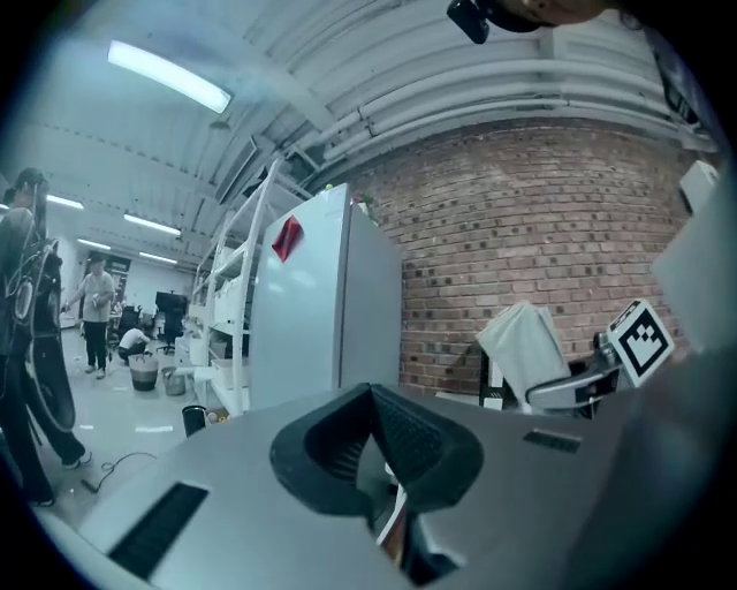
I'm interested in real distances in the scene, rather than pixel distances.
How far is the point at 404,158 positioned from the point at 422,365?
1541mm

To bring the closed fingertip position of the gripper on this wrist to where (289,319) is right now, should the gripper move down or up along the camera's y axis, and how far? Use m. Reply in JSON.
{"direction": "down", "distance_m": 0.032}

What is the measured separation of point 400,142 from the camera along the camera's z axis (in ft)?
4.071

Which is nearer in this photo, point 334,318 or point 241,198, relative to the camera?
point 334,318

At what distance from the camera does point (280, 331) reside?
576 millimetres

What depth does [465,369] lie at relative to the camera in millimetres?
781

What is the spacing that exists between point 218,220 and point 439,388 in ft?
15.631

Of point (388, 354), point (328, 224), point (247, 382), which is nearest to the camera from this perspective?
point (328, 224)

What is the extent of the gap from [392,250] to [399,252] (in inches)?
3.91

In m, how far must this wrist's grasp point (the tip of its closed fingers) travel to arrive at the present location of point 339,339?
0.394

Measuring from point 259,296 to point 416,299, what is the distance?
2.652ft

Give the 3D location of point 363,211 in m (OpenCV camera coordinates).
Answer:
(-0.023, -0.350, 0.690)

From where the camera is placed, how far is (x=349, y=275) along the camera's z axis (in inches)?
21.36

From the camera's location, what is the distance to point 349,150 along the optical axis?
1.270 metres

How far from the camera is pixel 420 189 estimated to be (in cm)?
107.7

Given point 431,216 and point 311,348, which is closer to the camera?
point 311,348

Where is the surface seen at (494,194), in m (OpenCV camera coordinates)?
(0.740, -0.592, 0.809)

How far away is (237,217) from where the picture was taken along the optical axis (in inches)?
46.26

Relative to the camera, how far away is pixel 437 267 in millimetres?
945

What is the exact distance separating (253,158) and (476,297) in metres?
2.385

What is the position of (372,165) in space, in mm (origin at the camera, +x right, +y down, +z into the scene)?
(35, -1183, 1379)

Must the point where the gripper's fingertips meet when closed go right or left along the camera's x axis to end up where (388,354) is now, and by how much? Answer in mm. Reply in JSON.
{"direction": "right", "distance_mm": 84}

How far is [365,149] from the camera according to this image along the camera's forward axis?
1.403 meters

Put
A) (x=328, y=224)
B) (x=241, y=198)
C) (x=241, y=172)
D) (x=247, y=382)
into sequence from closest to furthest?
1. (x=328, y=224)
2. (x=247, y=382)
3. (x=241, y=172)
4. (x=241, y=198)

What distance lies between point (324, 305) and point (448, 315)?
26.71 inches

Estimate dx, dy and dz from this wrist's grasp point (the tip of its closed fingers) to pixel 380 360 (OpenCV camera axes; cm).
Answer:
(4.2, 22.3, 59.4)

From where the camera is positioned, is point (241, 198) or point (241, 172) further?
point (241, 198)
